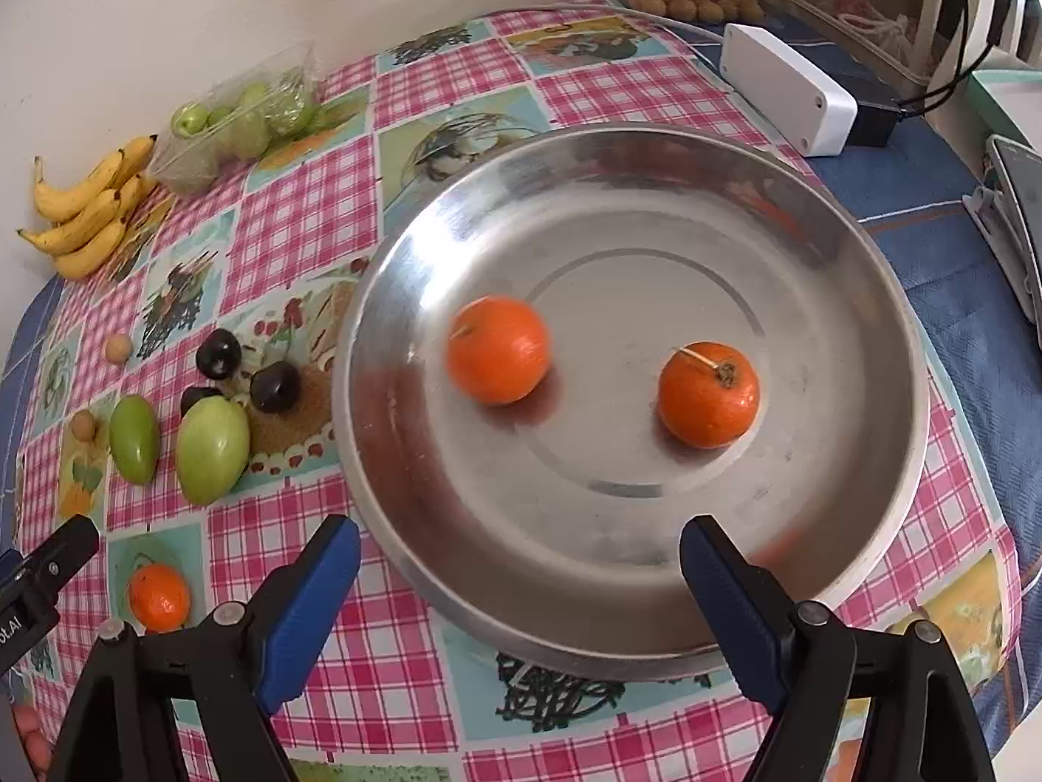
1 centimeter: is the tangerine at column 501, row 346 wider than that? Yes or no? yes
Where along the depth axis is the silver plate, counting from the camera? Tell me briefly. The depth is 16.5 centimeters.
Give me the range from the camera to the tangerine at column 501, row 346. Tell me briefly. Roughly 15.6 centimeters.
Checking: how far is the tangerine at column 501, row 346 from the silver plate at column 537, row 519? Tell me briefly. I'd say 6.5 centimeters.
